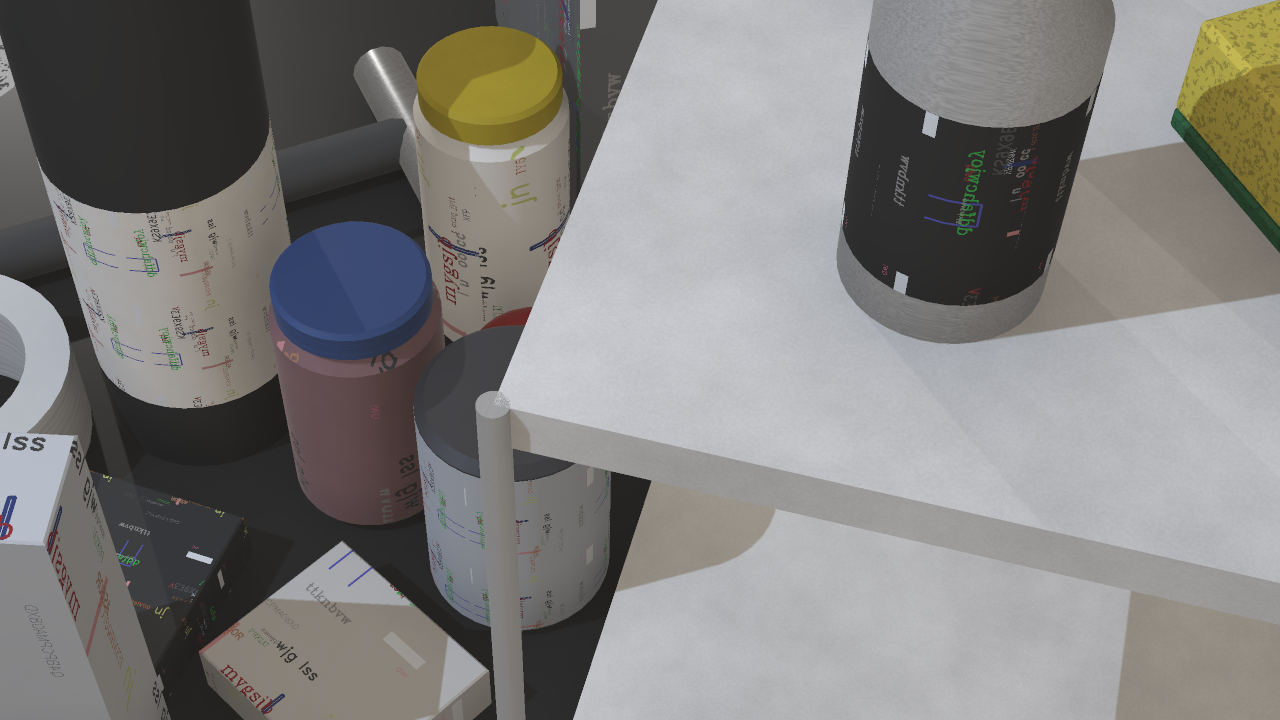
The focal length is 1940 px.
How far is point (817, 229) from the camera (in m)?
0.528
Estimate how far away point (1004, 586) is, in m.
0.781
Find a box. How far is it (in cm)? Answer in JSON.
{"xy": [343, 653], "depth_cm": 74.3}
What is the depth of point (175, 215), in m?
0.716
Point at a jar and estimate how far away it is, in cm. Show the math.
Position in the image: (355, 365)
Edges: (281, 388), (430, 360)
Apparent size = √((430 - 281)² + (388 - 360)²) = 152 px
Physical size ≈ 6.0 cm
Depth = focal length · physical size / apparent size = 1940 · 6.0 / 152 = 76.6 cm
